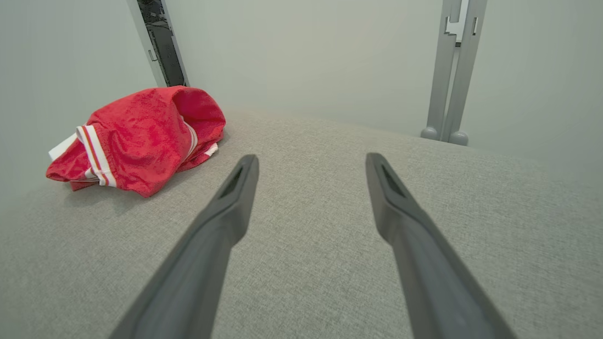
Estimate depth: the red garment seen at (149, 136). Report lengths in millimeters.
It's about 342mm away.
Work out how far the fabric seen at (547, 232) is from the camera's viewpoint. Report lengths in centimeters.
Looks like 23.0cm.
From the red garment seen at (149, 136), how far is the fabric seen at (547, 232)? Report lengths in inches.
About 17.1in, straight-line.
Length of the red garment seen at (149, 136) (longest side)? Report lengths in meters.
close to 0.232m
